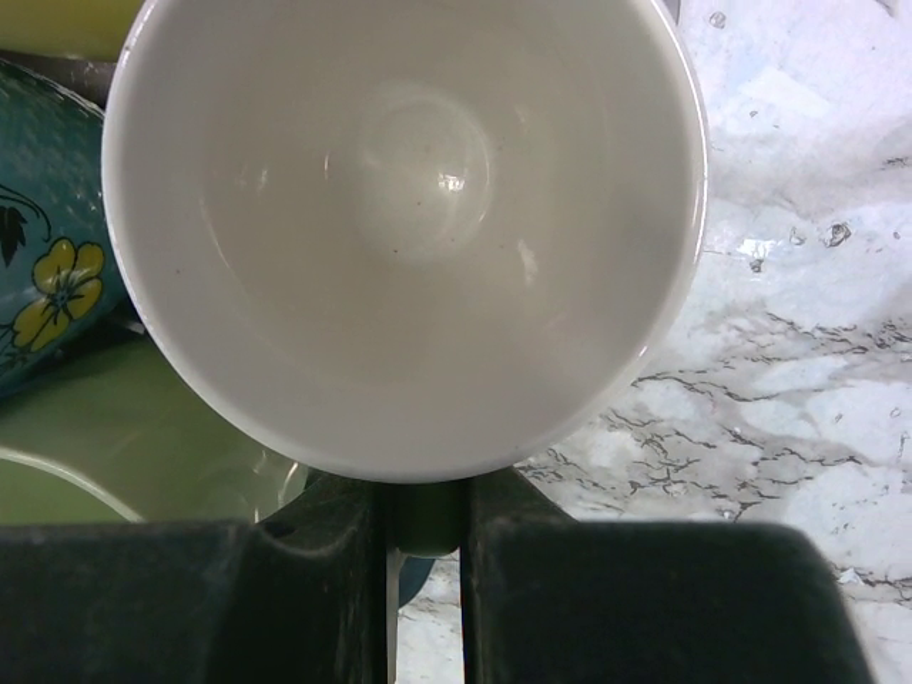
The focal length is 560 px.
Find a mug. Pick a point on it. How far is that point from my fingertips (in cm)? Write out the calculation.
Where the fingertips would meet: at (438, 419), depth: about 14.9 cm
Mug: at (406, 224), depth: about 12.0 cm
Forward = object depth - fingertip depth = 12.0 - 14.9 = -2.9 cm
Right of the fingertips: about -0.6 cm
Down from the fingertips: about -4.5 cm
Distance = sqrt(forward^2 + right^2 + down^2) = sqrt((-2.9)^2 + (-0.6)^2 + (-4.5)^2) = 5.4 cm
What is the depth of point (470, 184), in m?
0.119
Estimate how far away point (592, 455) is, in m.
0.202
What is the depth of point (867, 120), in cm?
16.2
